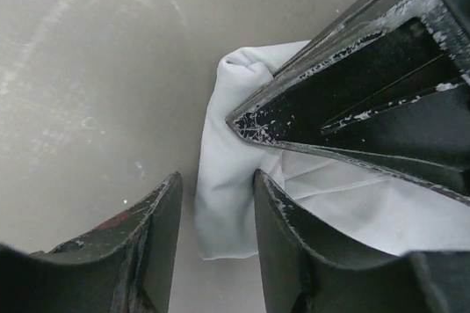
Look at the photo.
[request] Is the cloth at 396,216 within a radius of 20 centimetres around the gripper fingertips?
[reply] Yep.
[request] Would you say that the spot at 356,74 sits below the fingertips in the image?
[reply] Nope.
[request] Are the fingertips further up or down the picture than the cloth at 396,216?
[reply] Up.
